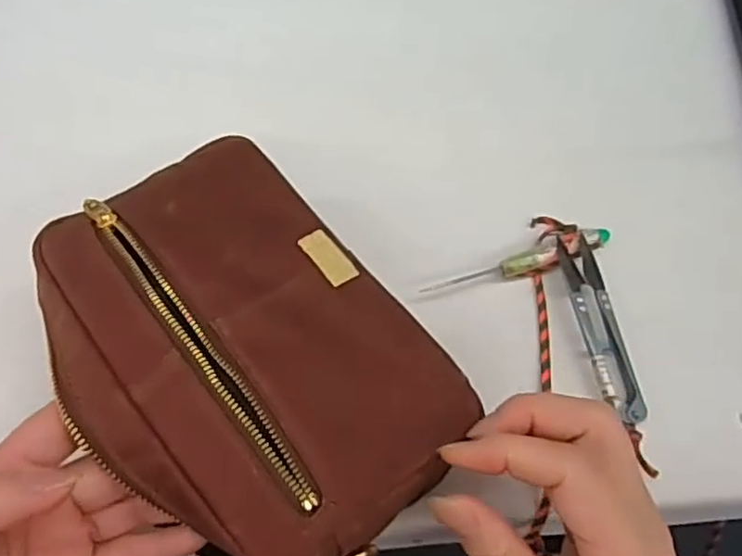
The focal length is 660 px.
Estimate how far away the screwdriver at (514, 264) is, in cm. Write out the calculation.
Edges: (429, 297), (588, 229)
Physical span across the view: about 9.5 cm
Span in the image = sqrt((588 - 429)^2 + (297 - 229)^2) = 173 px
Distance from the camera = focal length * physical span / span in the image = 660 * 9.5 / 173 = 36.2 cm
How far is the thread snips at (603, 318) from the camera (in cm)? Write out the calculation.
Edges: (575, 233), (637, 429)
Physical span across the view: about 10.7 cm
Span in the image = sqrt((637 - 575)^2 + (429 - 233)^2) = 206 px
Distance from the camera = focal length * physical span / span in the image = 660 * 10.7 / 206 = 34.3 cm
